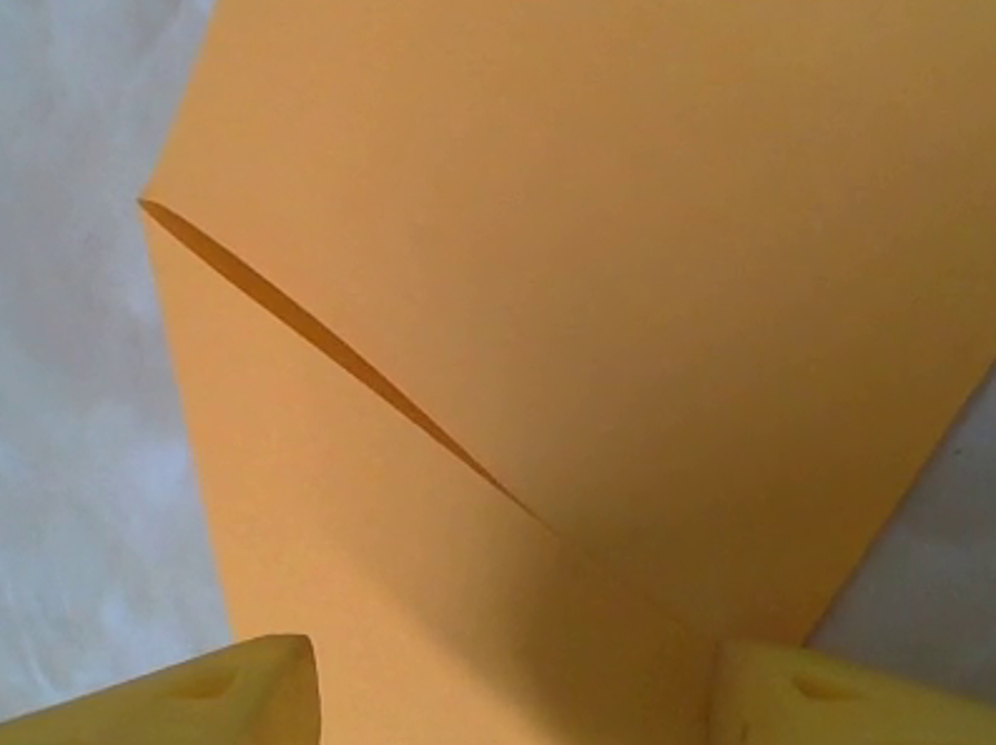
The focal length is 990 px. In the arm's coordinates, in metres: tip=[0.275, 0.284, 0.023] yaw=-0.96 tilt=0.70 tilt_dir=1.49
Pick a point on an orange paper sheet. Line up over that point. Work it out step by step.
Orange paper sheet: at (678, 71)
Where the gripper would land: (579, 647)
Error right in the image ≈ 0.011 m
Error up in the image ≈ 0.058 m
Image right, in the arm's axes = (cos(yaw), sin(yaw)) = (cos(-0.96), sin(-0.96)) = (0.574, -0.819)
Image up, in the arm's axes = (-sin(yaw), cos(yaw)) = (0.819, 0.574)
Move = error right × image right + error up × image up = 0.011 × (0.574, -0.819) + 0.058 × (0.819, 0.574) = (0.054, 0.024) m
Target = tip + move = (0.275, 0.284) + (0.054, 0.024) = (0.329, 0.308) m
Distance to move = √(0.054² + 0.024²) = 0.059 m
Lined up to begin with (within 0.02 m)? 0.059 ≥ 0.02, so no
